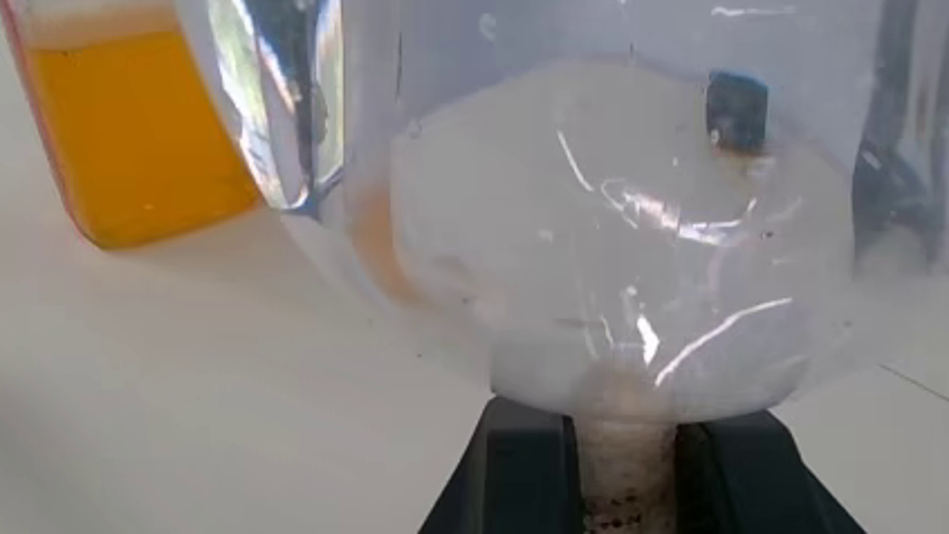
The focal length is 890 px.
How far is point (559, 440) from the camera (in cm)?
7.5
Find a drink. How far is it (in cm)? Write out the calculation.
Location: (155, 194)
Edges: (100, 16), (172, 233)
Span in pixels = √((172 − 100)² + (233 − 16)²) = 229 px
Actual span ≈ 6.5 cm
Depth = focal length × actual span / span in pixels = 890 × 6.5 / 229 = 25.3 cm
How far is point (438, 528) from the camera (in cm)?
7.0
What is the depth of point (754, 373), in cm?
7.5
